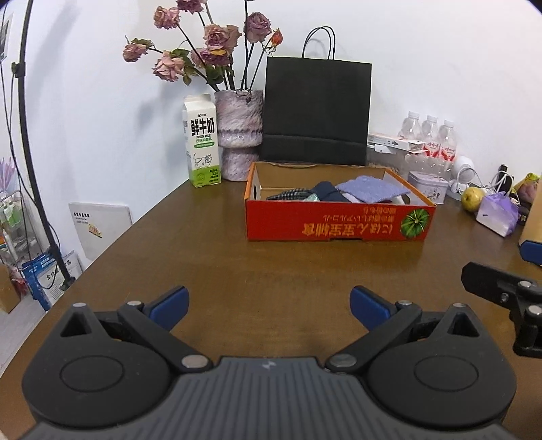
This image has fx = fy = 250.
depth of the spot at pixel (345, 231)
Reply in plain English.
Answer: The range from the camera to the spot at pixel (345, 231) is 38.9 cm.
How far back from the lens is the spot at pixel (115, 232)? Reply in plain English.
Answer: The estimated depth of the spot at pixel (115, 232) from the camera is 95.3 cm.
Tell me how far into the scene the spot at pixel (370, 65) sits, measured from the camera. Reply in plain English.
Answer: The depth of the spot at pixel (370, 65) is 45.7 cm.
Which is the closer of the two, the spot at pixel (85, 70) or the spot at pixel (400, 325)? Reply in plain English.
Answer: Looking at the spot at pixel (85, 70) and the spot at pixel (400, 325), the camera sits closer to the spot at pixel (400, 325).
